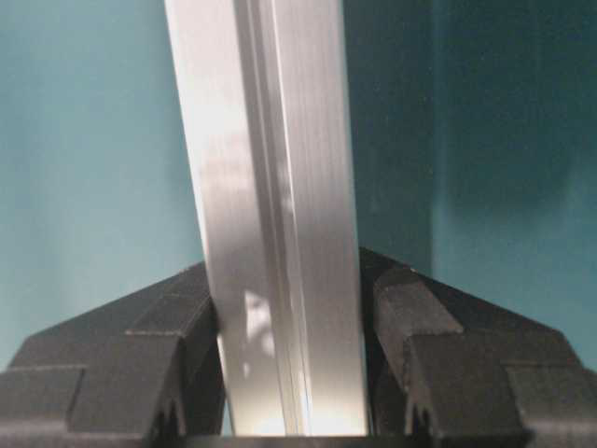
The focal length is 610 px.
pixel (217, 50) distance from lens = 107 mm
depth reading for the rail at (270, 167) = 115 mm
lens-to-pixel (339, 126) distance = 111 mm
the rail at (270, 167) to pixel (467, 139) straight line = 77 mm
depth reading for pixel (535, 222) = 176 mm
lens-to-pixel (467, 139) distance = 170 mm
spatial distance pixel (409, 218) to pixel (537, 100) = 48 mm
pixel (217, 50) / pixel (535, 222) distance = 113 mm
